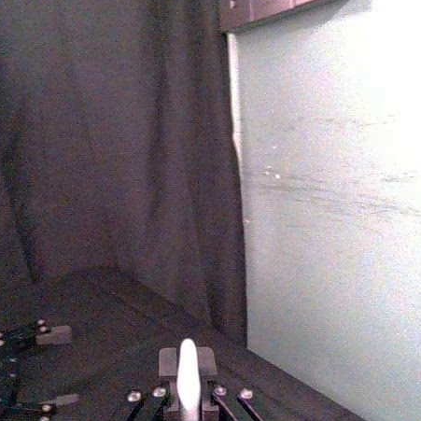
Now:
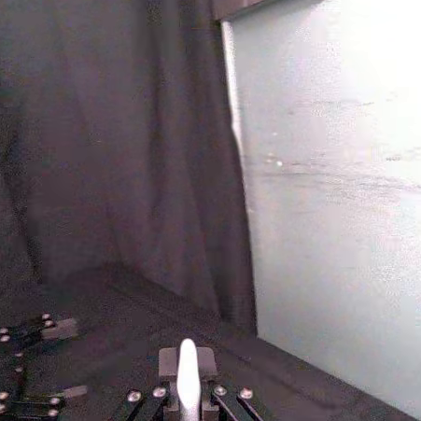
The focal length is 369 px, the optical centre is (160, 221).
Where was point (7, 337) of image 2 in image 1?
[2, 342]
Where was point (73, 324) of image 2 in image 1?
[67, 330]
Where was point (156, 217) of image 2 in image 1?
[153, 222]
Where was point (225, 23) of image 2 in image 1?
[230, 36]
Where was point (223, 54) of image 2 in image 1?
[228, 65]
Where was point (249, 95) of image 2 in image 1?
[252, 107]
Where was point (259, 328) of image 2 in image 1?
[249, 339]
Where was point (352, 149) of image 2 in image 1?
[350, 168]
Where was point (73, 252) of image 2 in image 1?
[68, 253]
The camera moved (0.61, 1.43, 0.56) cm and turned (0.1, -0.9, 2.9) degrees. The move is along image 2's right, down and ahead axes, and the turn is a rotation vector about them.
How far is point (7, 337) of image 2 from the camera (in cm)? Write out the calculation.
Match in image 1: (2, 342)
Lens distortion: small
Without the rotation = (2, 342) rotated by (-0.1, 0.9, -2.9) degrees = (15, 350)
Disparity in y = 350 - 337 = 13 px
Pixels from centre = 350 - 221 = 129 px
Depth = (focal length · move down - pixels from centre · move ahead) / disparity = (369 · 1.43 - 129 · 0.56) / 13 = (527.67 - 72.24) / 13 = 455.43 / 13 = 35.0 cm
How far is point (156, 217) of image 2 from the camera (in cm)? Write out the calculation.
Match in image 1: (153, 222)
Lens distortion: small
Without the rotation = (153, 222) rotated by (-0.1, 0.9, -2.9) degrees = (159, 223)
Disparity in y = 223 - 217 = 6 px, too small to triangulate
Depth by eye ≈ 85.4 cm
